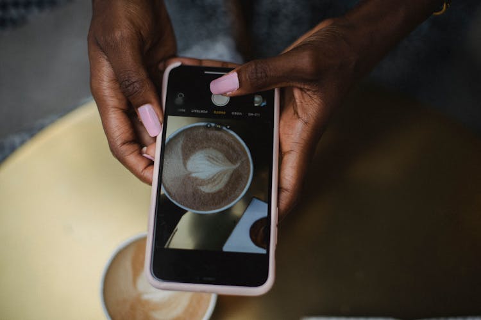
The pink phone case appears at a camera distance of 13.1 in.
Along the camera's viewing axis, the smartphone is 13.4 in out.
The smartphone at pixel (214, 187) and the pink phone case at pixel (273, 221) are 1.8 in apart.
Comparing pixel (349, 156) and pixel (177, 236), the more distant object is pixel (349, 156).
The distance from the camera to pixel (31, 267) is 14.5 in.
